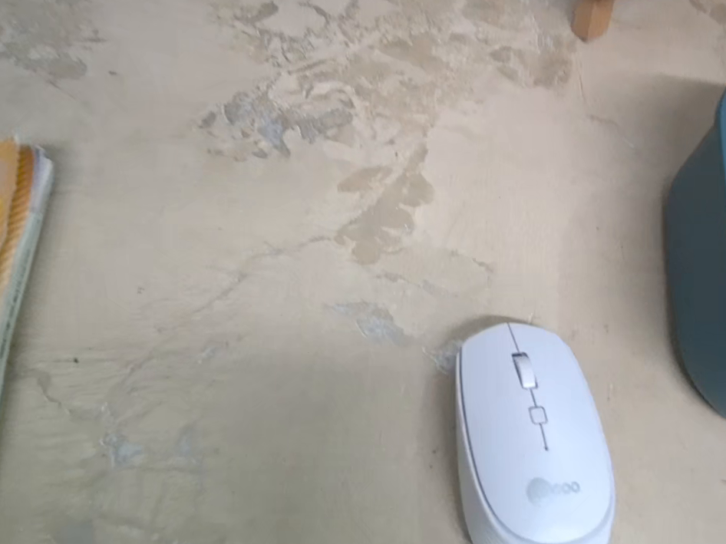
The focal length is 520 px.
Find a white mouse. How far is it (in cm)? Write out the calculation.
Pixel: (531, 454)
Endpoints: (458, 460), (608, 452)
Size in pixels = sqrt((608 - 458)**2 + (460 - 452)**2) = 150 px
Physical size ~ 5.8 cm
Depth = focal length * physical size / size in pixels = 520 * 5.8 / 150 = 20.1 cm
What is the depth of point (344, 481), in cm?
20.6
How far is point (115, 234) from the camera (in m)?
0.230
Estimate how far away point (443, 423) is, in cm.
21.9
